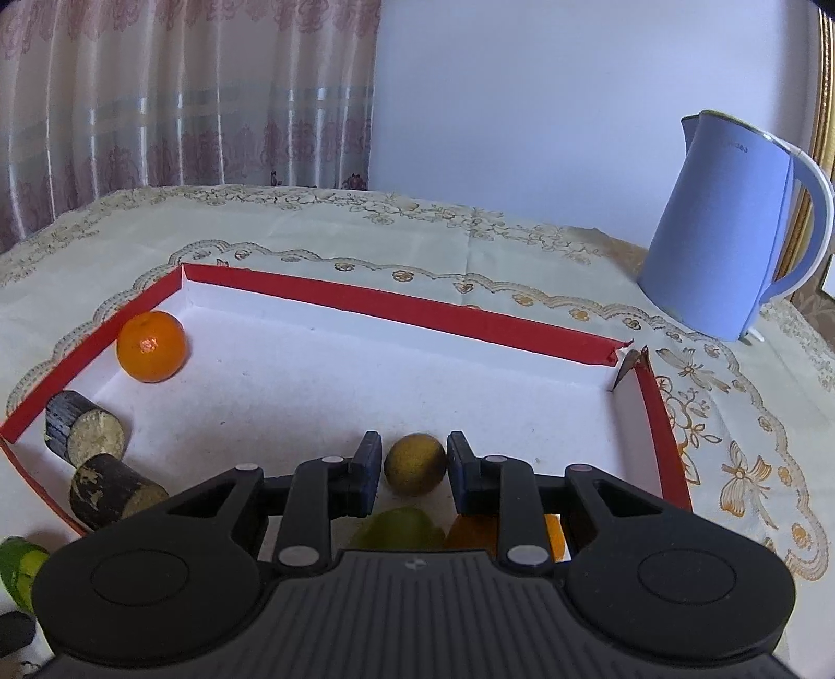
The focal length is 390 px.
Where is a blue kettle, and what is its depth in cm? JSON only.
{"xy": [717, 241], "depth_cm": 28.8}
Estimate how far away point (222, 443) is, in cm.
16.8
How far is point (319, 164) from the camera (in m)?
1.081
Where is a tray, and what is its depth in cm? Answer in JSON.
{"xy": [294, 366], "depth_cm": 21.7}
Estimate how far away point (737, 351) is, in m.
0.305
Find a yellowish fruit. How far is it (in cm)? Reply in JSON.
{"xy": [416, 460], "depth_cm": 13.5}
